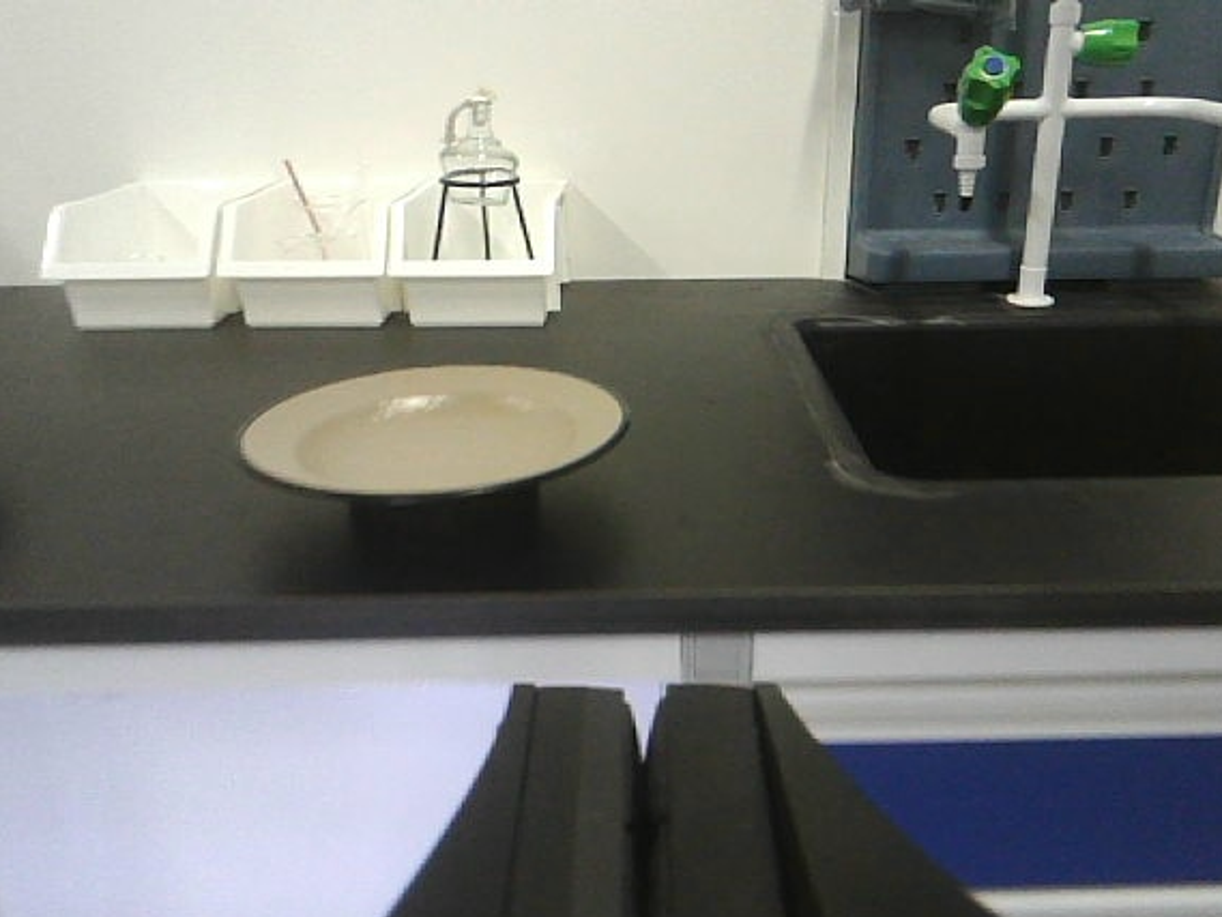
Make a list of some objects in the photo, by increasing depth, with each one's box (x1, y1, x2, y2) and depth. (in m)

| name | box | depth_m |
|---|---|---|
| beige round plate | [241, 365, 625, 498] | 0.673 |
| white plastic tray | [219, 178, 399, 326] | 0.996 |
| white plastic tray | [389, 180, 567, 326] | 1.011 |
| glass flask | [440, 90, 520, 206] | 1.046 |
| white plastic tray | [41, 183, 251, 329] | 1.121 |

